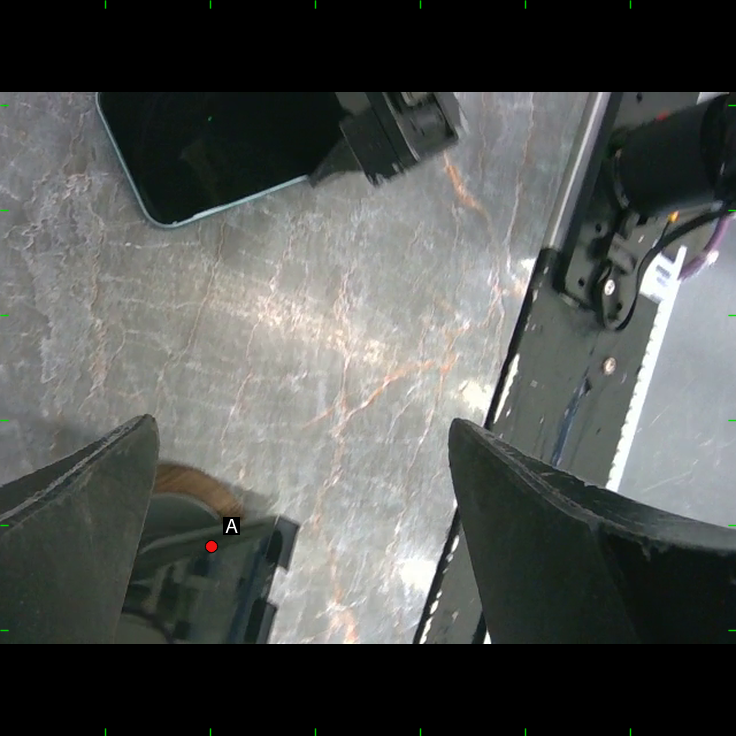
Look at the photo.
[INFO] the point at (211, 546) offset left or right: left 3.9 centimetres
